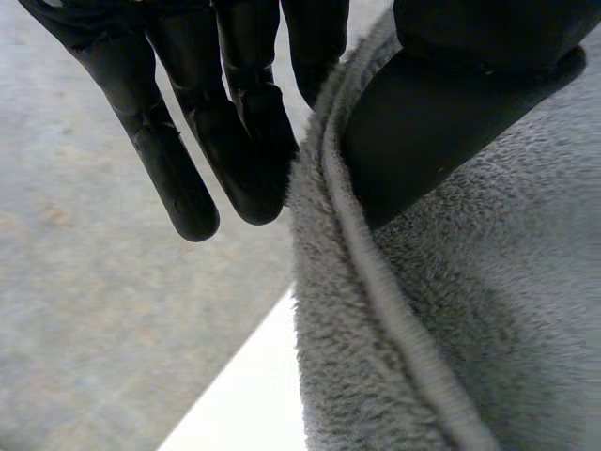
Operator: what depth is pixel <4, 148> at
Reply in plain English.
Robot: Estimated at 58.3 cm.
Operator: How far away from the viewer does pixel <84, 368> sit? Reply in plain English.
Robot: Close to 62.2 cm.
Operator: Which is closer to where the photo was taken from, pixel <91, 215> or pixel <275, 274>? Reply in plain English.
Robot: Pixel <91, 215> is the nearer one.
